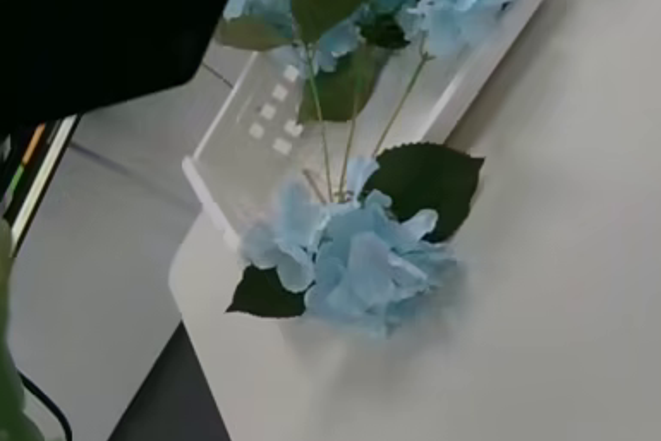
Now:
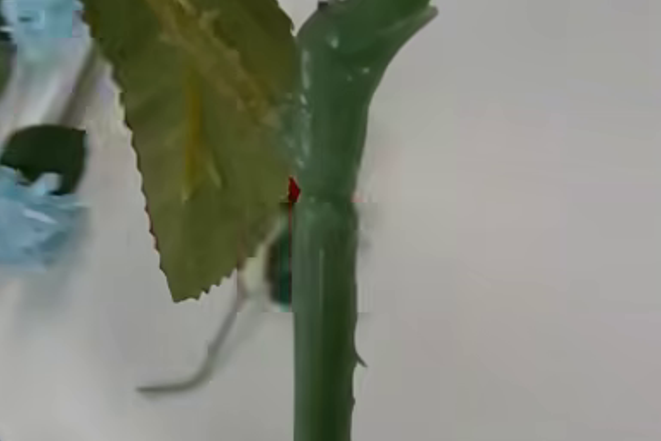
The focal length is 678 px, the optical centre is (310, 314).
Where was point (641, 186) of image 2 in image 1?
out of view
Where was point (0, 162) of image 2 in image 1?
[369, 186]
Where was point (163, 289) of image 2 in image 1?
[598, 416]
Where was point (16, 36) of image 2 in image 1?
[425, 22]
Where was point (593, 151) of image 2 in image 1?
out of view
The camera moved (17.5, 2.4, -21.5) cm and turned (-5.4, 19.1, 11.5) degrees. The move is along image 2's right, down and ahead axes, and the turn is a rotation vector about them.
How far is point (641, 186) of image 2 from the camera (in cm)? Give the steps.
Same point in image 1: out of view, so can't triangulate
Depth by eye: about 40.4 cm
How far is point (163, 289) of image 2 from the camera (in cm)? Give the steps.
Same point in image 1: (598, 416)
Lens distortion: small
With the camera's turn undone = (598, 416) rotated by (5.4, -19.1, -11.5) degrees = (363, 313)
Disparity in x = 363 - 163 = 200 px
Pixels from centre = 363 - 310 = 53 px
Depth = (focal length * move right - pixels from centre * move ahead) / disparity = (678 * 17.5 - 53 * (-21.5)) / 200 = (11865 - (-1139.5)) / 200 = 13004.5 / 200 = 65.0 cm
